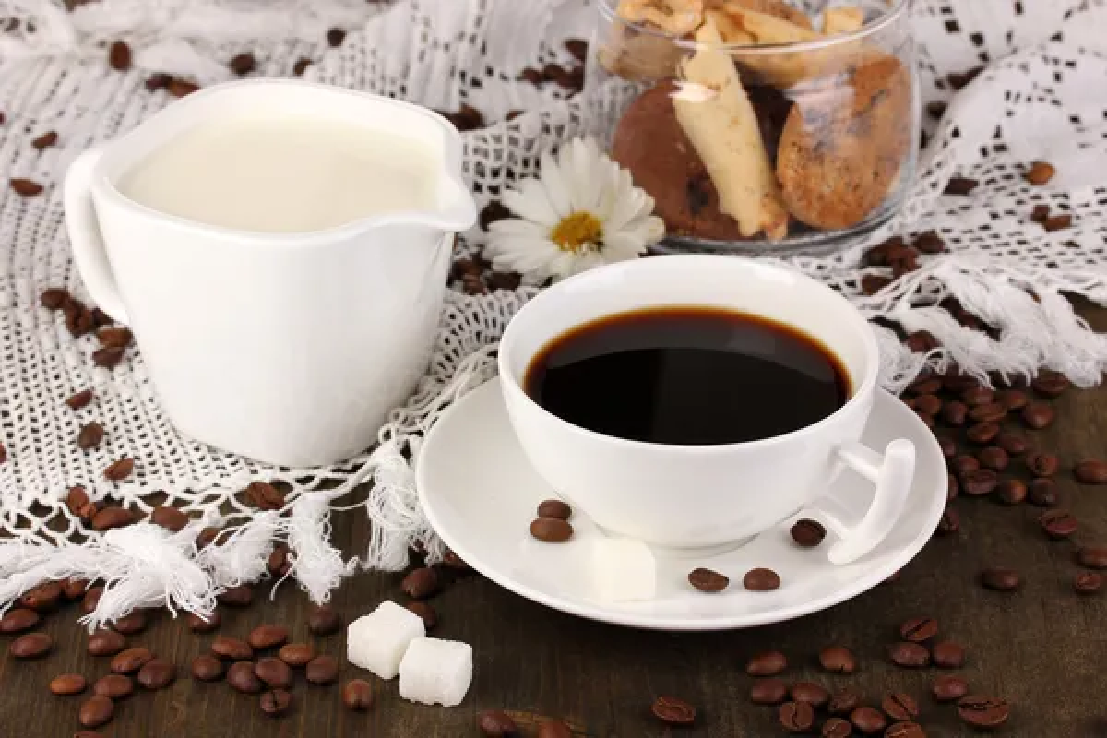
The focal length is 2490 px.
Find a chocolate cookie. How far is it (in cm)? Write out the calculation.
Pixel: (679, 163)
Edges: (635, 100), (733, 238)
Apparent size = sqrt((733 - 635)^2 + (238 - 100)^2) = 169 px
Real size ≈ 5.7 cm
Depth = focal length * real size / apparent size = 2490 * 5.7 / 169 = 84.0 cm
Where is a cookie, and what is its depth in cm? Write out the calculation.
Pixel: (845, 142)
Edges: (807, 224), (886, 54)
Apparent size = sqrt((886 - 807)^2 + (224 - 54)^2) = 187 px
Real size ≈ 6.3 cm
Depth = focal length * real size / apparent size = 2490 * 6.3 / 187 = 83.9 cm
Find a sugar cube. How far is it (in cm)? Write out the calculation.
Pixel: (382, 639)
Edges: (355, 665), (414, 613)
Apparent size = sqrt((414 - 355)^2 + (665 - 613)^2) = 79 px
Real size ≈ 2.1 cm
Depth = focal length * real size / apparent size = 2490 * 2.1 / 79 = 66.2 cm
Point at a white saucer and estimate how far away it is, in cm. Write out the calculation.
Pixel: (559, 580)
Edges: (423, 506), (917, 550)
Apparent size = sqrt((917 - 423)^2 + (550 - 506)^2) = 496 px
Real size ≈ 14.0 cm
Depth = focal length * real size / apparent size = 2490 * 14.0 / 496 = 70.3 cm
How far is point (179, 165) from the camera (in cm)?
76.1
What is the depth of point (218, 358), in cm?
73.9
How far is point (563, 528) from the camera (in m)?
0.70
